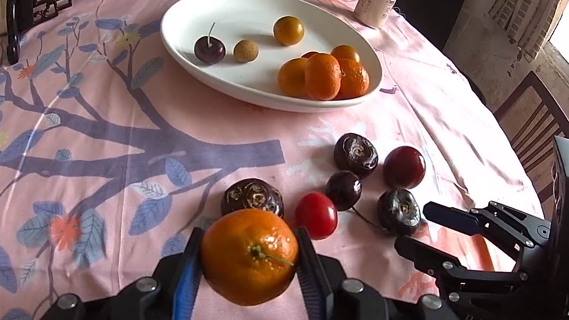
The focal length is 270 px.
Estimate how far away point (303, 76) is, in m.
0.225
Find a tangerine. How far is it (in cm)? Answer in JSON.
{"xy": [249, 248], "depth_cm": 9.3}
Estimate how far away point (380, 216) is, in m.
0.190
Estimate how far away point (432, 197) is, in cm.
22.1
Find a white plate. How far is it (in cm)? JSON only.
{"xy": [244, 14], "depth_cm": 33.1}
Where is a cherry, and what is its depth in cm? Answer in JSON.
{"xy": [315, 212], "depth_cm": 16.9}
